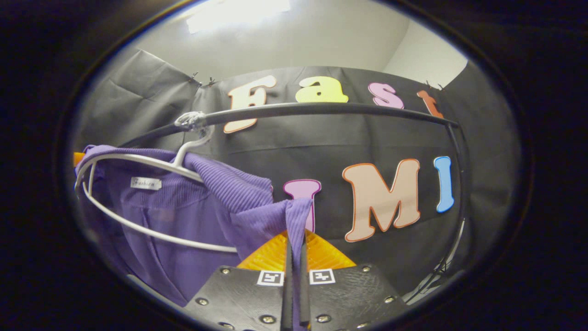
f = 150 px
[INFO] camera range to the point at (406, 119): 0.521 m.
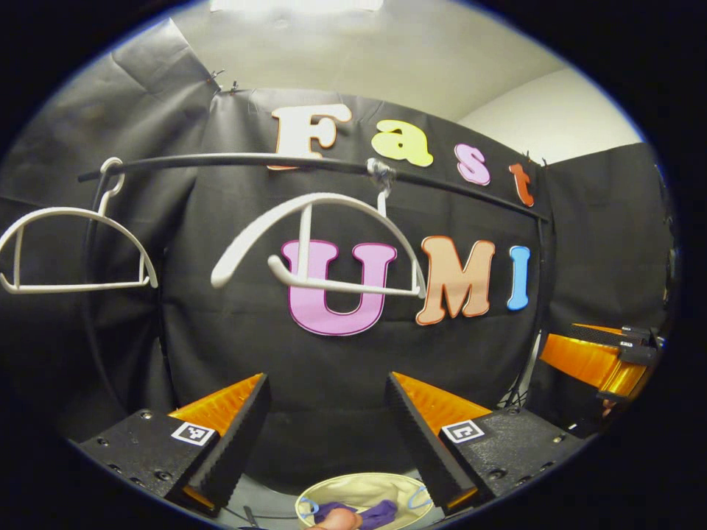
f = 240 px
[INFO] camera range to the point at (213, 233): 0.558 m.
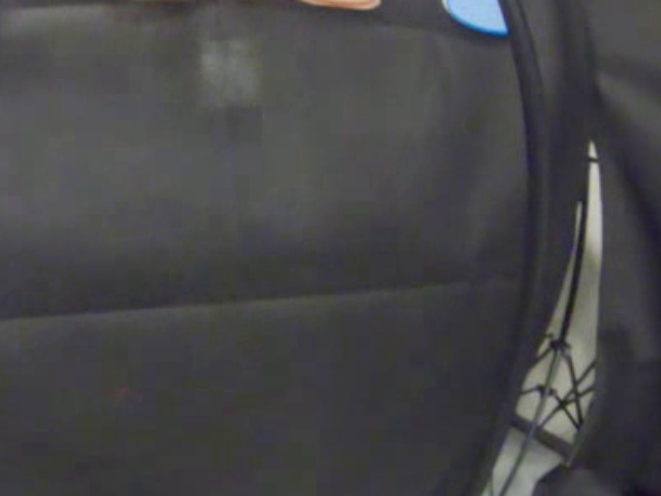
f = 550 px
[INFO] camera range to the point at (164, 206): 0.508 m.
